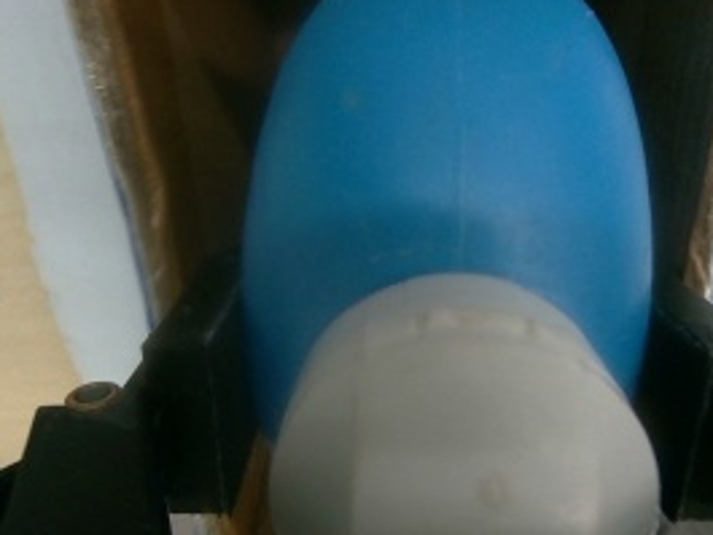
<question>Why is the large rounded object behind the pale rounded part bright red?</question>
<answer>It is blue, not red.</answer>
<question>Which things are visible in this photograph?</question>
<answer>A blue bottle-like object with a pale grey cap, black gripper parts, a brown surface behind it and a pale strip at the left are visible.</answer>
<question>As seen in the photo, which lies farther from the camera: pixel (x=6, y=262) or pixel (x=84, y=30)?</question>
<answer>pixel (x=6, y=262)</answer>
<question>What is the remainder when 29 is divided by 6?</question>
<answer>The remainder is 5.</answer>
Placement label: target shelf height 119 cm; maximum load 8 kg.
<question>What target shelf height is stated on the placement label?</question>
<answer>The stated target shelf height is 119 cm.</answer>
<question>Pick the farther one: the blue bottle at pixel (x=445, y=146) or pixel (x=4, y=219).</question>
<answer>pixel (x=4, y=219)</answer>
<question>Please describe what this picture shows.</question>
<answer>The picture shows a close view of a smooth blue object with a pale grey, cap-like end, positioned between black gripper parts.</answer>
